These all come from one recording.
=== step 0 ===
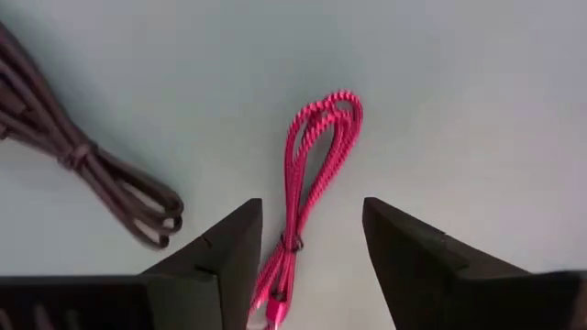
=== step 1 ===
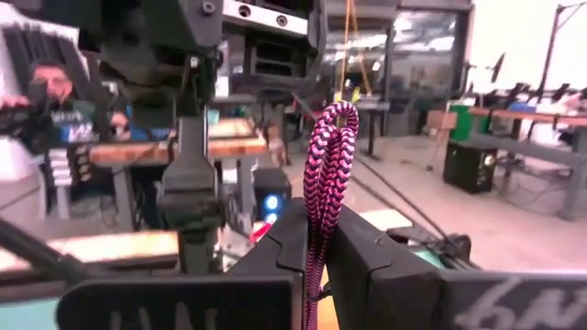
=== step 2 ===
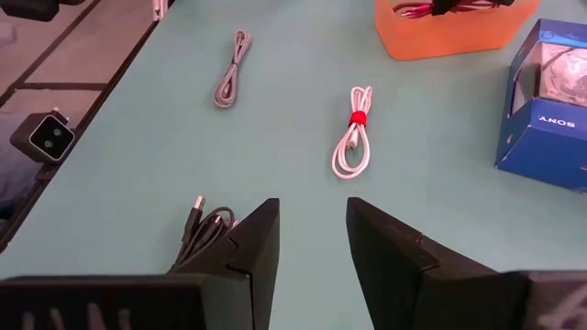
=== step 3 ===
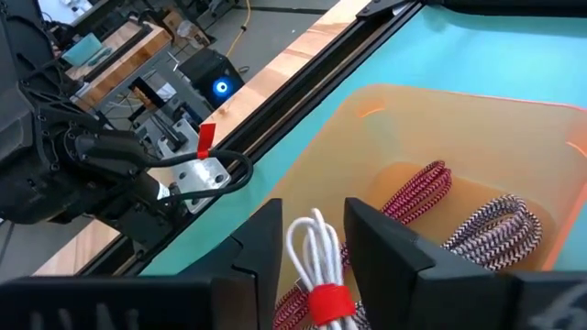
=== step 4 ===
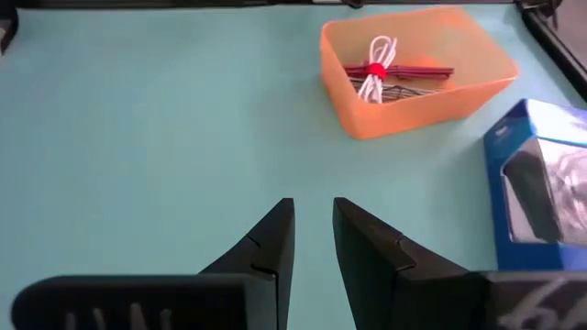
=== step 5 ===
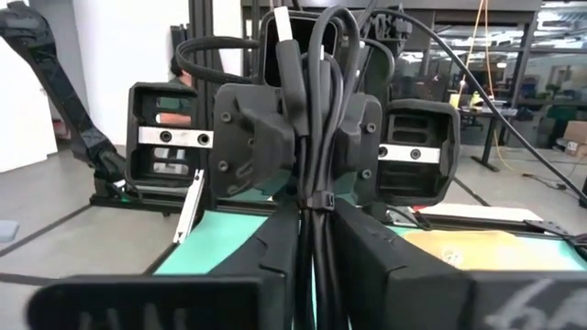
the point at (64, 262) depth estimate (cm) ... 182.0
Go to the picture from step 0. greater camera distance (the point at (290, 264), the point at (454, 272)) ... point at (290, 264)
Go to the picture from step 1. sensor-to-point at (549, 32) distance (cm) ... 307.2
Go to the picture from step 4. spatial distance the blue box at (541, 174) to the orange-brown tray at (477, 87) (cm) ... 9.4
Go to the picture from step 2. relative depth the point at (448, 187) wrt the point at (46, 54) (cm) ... -189.9
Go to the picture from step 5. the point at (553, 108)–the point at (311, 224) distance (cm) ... 555.6
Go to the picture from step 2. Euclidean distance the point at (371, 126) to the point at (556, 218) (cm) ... 19.2
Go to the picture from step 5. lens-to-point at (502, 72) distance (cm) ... 401.2
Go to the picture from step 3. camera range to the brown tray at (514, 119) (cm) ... 13.2
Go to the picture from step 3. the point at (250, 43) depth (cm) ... 269.4
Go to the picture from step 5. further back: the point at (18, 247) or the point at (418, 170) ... point at (18, 247)
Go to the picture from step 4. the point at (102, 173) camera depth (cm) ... 28.0
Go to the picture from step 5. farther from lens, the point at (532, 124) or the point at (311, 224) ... point at (532, 124)
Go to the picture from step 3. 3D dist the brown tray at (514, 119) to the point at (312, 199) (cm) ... 10.6
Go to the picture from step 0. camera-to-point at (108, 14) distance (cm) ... 10.6
